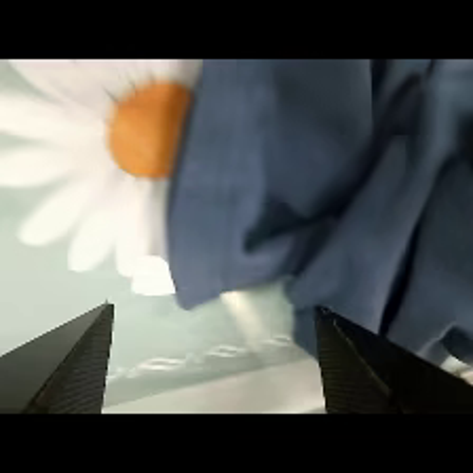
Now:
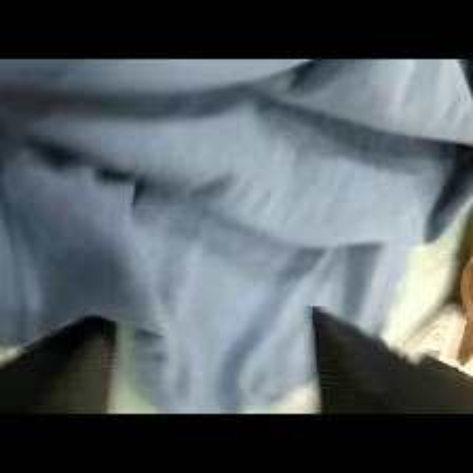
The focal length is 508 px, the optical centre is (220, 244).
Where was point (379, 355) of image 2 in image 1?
on the gripper
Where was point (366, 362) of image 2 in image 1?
on the gripper
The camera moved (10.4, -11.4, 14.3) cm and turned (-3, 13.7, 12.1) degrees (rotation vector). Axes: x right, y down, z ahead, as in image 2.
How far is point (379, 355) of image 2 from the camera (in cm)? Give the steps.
Match in image 1: it moves with the camera, so can't triangulate
Estimated depth ~ 9.0 cm
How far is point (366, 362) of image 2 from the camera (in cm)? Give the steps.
Match in image 1: it moves with the camera, so can't triangulate
Estimated depth ~ 8.8 cm
